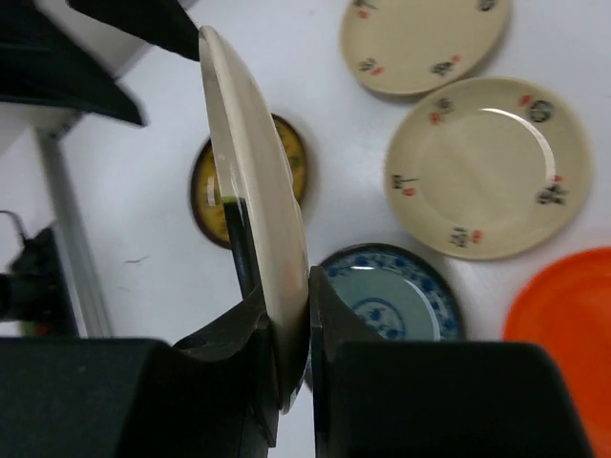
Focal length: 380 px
Q1. The spot at pixel x=454, y=152 is how far from the camera?
1. 83 millimeters 2. 323 millimeters 3. 164 millimeters
A1. 2

Q2. Is the spot at pixel x=30, y=214 at a shallower depth than the spot at pixel x=2, y=315?
1. Yes 2. No
A2. 2

Q3. Report the depth value at the spot at pixel x=211, y=318.
1. 611 millimeters 2. 400 millimeters 3. 932 millimeters
A3. 2

Q4. I need the actual distance from the spot at pixel x=30, y=214 to the spot at pixel x=211, y=318, not the on-screen one.
1. 383 millimeters 2. 773 millimeters
A4. 1

Q5. Which is closer: the spot at pixel x=196, y=327, the spot at pixel x=426, y=327?
1. the spot at pixel x=196, y=327 2. the spot at pixel x=426, y=327
A5. 2

Q6. How far is the spot at pixel x=545, y=300 from me, looking through this camera?
1. 1027 millimeters 2. 527 millimeters 3. 270 millimeters
A6. 3

